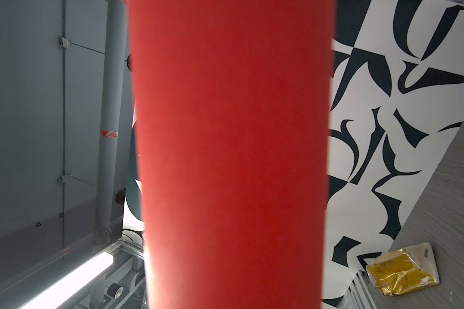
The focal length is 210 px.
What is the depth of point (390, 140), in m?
0.60
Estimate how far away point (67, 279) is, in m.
0.69
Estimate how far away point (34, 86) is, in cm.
206.2
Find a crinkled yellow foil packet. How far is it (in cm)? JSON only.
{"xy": [403, 270], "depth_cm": 48.3}
